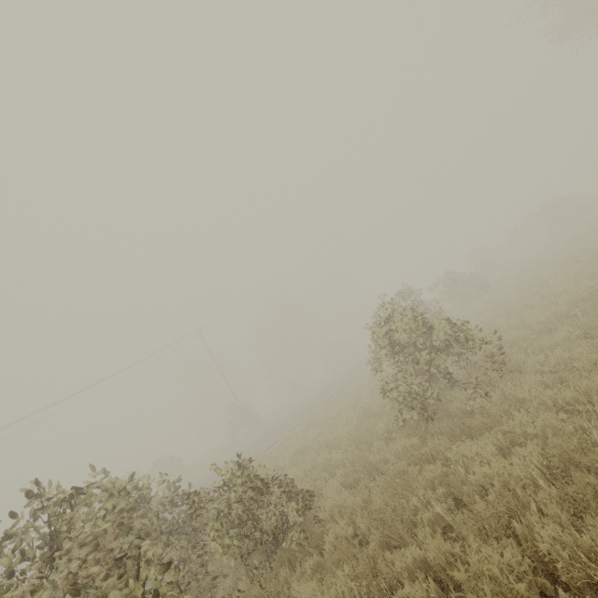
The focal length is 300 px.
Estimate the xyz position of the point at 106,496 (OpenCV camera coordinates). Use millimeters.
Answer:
(-3183, 3276, 4957)

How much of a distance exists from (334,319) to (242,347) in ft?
77.0

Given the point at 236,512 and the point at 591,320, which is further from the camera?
the point at 591,320

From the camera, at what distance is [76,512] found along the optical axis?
4.51 m

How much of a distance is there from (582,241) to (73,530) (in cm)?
2291

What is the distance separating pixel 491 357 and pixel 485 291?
1588cm

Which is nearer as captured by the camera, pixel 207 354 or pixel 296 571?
pixel 296 571

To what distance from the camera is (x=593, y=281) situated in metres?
9.85

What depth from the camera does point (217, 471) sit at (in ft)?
20.4

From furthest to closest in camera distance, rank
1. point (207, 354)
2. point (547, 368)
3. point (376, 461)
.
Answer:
point (207, 354) > point (376, 461) > point (547, 368)

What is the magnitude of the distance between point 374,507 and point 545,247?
28.1 metres

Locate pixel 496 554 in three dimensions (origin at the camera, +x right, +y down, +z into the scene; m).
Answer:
(1.85, 2.40, 2.80)

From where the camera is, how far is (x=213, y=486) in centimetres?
625

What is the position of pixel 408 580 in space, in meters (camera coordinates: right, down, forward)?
(1.33, 3.41, 3.62)

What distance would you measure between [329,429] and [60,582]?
934cm

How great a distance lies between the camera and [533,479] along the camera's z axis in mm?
3918

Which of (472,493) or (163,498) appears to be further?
(163,498)

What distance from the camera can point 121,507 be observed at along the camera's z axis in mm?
4852

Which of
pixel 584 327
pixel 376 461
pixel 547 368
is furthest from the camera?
pixel 584 327
